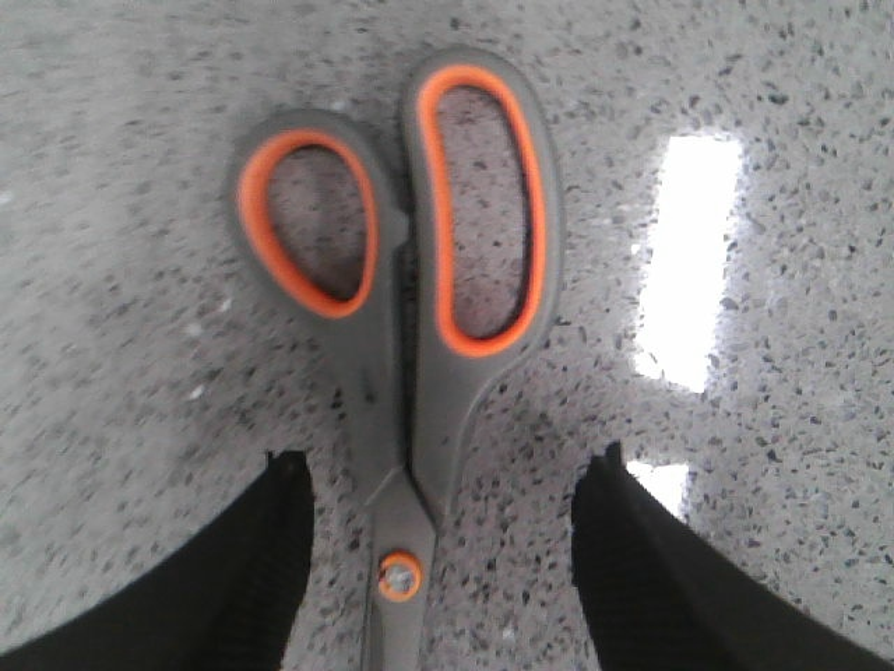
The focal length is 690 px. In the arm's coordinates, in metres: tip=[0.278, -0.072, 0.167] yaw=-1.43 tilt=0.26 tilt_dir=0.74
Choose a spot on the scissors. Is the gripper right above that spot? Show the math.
Scissors: pixel (419, 350)
Where the gripper would land: (470, 426)
Gap right in the picture ≈ -0.013 m
Gap up in the picture ≈ 0.017 m
Picture right, in the arm's axes = (cos(yaw), sin(yaw)) = (cos(-1.43), sin(-1.43)) = (0.140, -0.990)
Picture up, in the arm's axes = (-sin(yaw), cos(yaw)) = (0.990, 0.140)
Move = gap right * picture right + gap up * picture up = -0.013 * (0.140, -0.990) + 0.017 * (0.990, 0.140) = (0.015, 0.015) m
Target = tip + move = (0.278, -0.072) + (0.015, 0.015) = (0.293, -0.057) m
Distance to move = sqrt(0.015^2 + 0.015^2) = 0.021 m
Lined up (within 0.02 m)? 0.021 >= 0.02, so no
